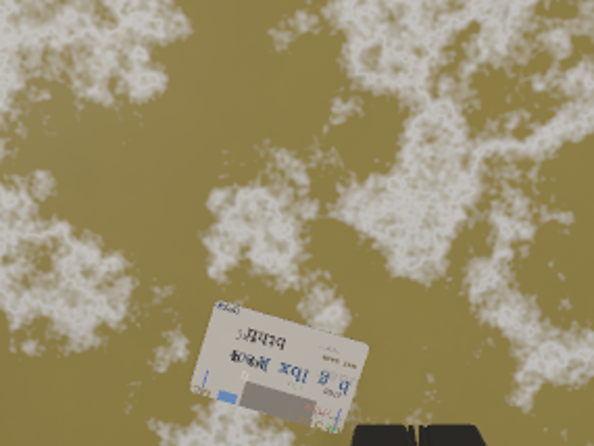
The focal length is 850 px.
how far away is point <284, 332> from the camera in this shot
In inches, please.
Approximately 18.1 in.
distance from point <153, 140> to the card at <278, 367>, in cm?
Approximately 13.8 cm.
